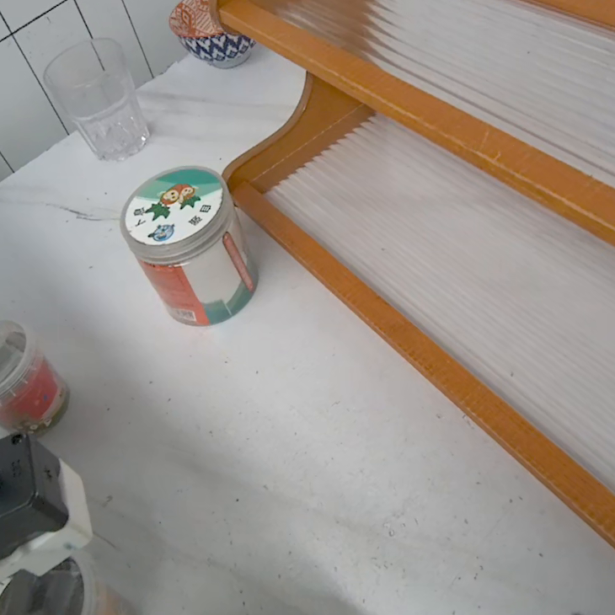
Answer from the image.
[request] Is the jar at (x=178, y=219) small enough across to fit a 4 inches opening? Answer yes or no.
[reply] Yes.
